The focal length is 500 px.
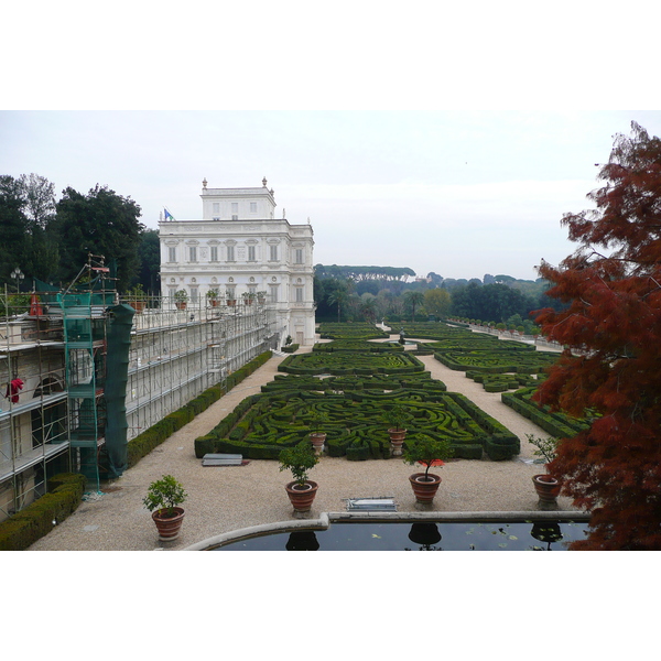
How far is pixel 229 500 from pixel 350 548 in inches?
121

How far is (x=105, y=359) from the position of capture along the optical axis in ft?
38.5

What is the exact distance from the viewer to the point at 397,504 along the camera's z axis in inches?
417

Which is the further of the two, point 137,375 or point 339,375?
point 339,375

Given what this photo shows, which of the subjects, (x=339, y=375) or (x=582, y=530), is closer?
(x=582, y=530)

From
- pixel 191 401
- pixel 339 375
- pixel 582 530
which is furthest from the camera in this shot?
pixel 339 375

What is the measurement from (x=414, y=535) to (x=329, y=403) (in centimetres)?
906

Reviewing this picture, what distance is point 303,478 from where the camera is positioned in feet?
33.8

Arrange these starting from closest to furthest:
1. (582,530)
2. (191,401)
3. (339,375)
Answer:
(582,530)
(191,401)
(339,375)

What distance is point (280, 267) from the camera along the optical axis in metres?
40.4

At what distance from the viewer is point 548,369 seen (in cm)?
796

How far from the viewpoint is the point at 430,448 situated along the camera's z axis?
34.6ft

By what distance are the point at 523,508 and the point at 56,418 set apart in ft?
34.4

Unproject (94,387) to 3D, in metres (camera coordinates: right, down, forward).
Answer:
(-5.35, 1.28, 11.25)

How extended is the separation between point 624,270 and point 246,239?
3576 centimetres

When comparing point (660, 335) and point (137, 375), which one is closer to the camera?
point (660, 335)

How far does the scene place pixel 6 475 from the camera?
915 cm

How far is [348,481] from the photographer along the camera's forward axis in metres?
11.8

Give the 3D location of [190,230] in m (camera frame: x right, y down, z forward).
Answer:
(-11.50, -8.16, 40.72)

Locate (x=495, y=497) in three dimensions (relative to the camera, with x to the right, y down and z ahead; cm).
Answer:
(360, 365, 1087)

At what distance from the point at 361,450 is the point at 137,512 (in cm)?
578

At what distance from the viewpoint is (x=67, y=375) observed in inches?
444

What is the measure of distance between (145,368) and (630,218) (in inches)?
531
